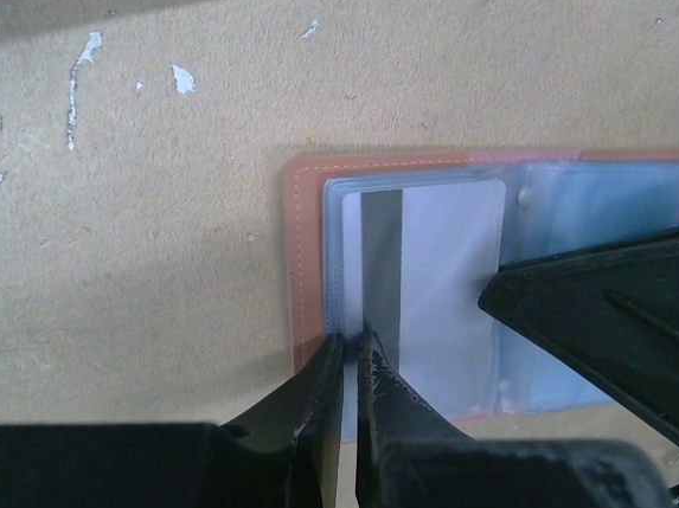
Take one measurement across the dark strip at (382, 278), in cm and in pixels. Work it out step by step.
Actual size ≈ 1.2 cm
Opposite edges: (363, 278), (399, 278)
Size in the image = 399 - 363 = 36 px
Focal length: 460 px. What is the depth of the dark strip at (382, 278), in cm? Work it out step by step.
Distance from the camera = focal length · actual size / size in the image = 460 · 1.2 / 36 = 15.3 cm
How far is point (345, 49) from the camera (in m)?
0.13
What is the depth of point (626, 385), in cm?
12.9
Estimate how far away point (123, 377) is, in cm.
14.2
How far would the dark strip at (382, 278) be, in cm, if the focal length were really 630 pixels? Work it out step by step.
Distance from the camera = focal length · actual size / size in the image = 630 · 1.2 / 36 = 21.0 cm
